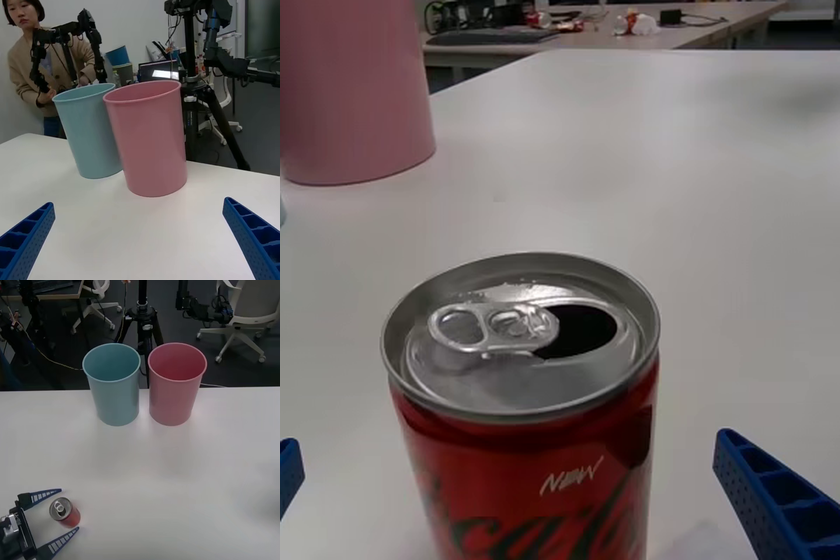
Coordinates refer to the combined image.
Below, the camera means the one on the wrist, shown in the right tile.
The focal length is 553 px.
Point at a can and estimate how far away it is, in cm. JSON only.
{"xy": [526, 477], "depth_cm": 9.2}
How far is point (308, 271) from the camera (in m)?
0.35
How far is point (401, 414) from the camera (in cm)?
9.9
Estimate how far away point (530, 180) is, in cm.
45.2
